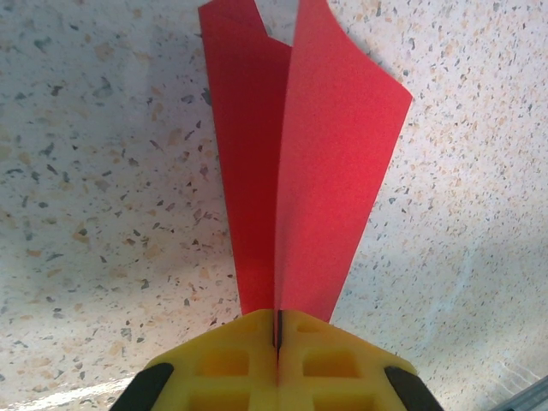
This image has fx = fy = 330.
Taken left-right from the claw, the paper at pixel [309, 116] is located one centimetre to the right.
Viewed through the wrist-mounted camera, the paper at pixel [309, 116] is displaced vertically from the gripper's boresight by five centimetres up.
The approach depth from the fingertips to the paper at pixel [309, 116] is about four centimetres.
